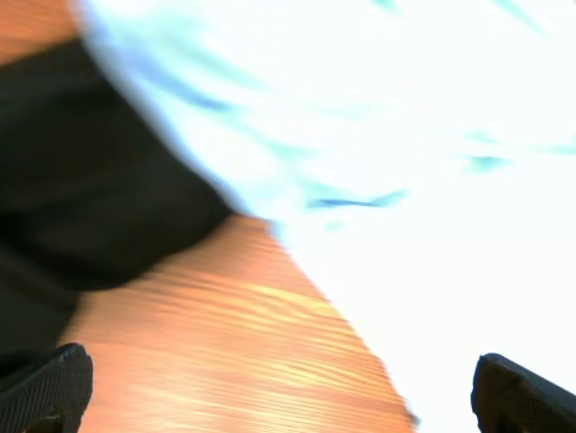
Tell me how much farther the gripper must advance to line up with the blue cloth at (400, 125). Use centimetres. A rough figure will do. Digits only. 21
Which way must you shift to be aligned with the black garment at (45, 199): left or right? left
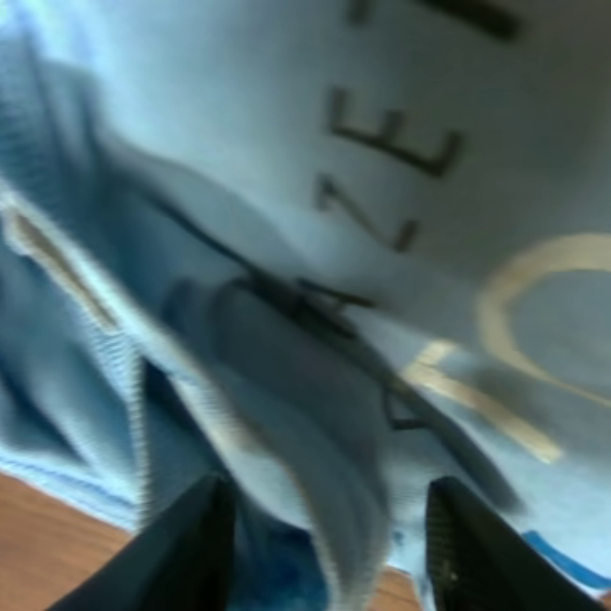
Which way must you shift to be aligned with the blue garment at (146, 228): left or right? left
